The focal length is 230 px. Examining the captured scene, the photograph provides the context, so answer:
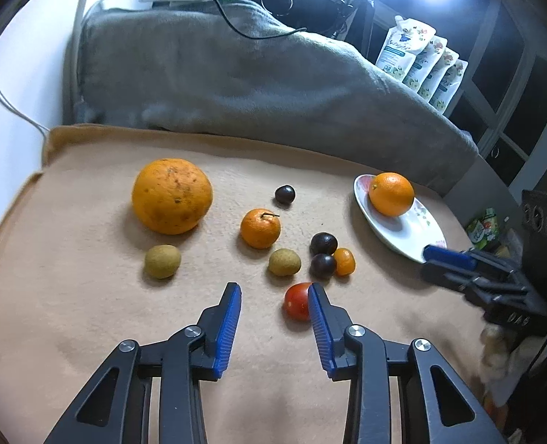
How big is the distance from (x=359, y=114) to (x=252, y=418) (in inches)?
14.79

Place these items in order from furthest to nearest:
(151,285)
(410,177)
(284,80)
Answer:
1. (410,177)
2. (284,80)
3. (151,285)

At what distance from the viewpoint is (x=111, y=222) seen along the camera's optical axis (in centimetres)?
17.1

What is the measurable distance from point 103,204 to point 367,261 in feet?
0.962

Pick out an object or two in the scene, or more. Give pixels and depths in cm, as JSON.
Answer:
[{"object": "small green-brown fruit", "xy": [162, 261], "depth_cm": 15.0}, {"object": "grey blanket", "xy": [242, 83], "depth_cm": 24.2}, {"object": "tan fleece cloth", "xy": [96, 317], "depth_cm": 11.5}, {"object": "lone dark round fruit", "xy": [285, 194], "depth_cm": 25.5}, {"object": "stemmed mandarin", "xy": [260, 228], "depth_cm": 19.3}, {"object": "small orange kumquat-like fruit", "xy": [344, 261], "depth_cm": 20.8}]

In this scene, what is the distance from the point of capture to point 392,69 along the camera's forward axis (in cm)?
40.2

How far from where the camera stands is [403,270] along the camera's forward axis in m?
0.247

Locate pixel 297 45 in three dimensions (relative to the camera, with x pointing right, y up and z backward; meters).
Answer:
(0.030, 0.228, -0.222)

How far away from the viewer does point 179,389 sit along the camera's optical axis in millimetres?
47

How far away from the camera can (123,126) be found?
9.64 inches

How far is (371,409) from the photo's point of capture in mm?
39

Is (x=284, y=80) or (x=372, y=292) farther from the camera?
(x=284, y=80)

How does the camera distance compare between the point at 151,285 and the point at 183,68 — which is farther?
the point at 183,68

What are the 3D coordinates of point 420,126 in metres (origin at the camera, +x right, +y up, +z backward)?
(0.272, 0.182, -0.327)

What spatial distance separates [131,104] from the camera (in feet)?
0.772

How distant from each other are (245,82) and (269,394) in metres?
0.318

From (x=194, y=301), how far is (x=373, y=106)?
0.344 meters

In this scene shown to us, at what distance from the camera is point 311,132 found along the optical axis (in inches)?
11.96
